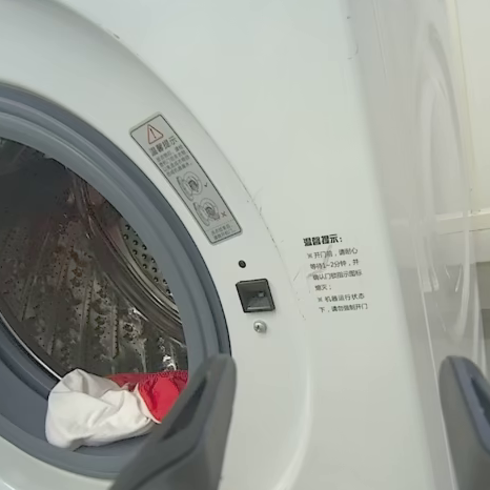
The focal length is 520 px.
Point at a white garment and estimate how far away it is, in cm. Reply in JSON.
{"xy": [99, 415], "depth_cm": 46.5}
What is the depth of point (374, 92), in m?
0.247
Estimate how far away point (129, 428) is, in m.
0.461
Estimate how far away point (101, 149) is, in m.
0.310
